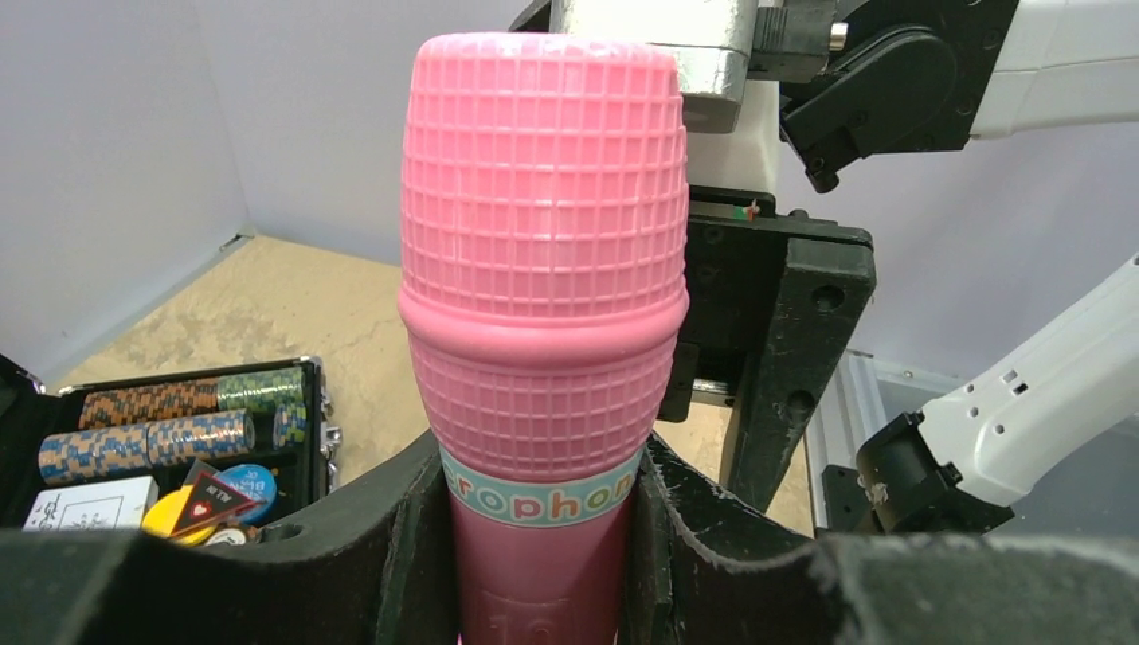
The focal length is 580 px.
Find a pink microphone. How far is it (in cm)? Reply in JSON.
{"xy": [543, 296], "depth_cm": 7.5}
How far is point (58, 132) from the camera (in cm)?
51.6
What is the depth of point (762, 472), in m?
0.169
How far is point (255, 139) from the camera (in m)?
0.709
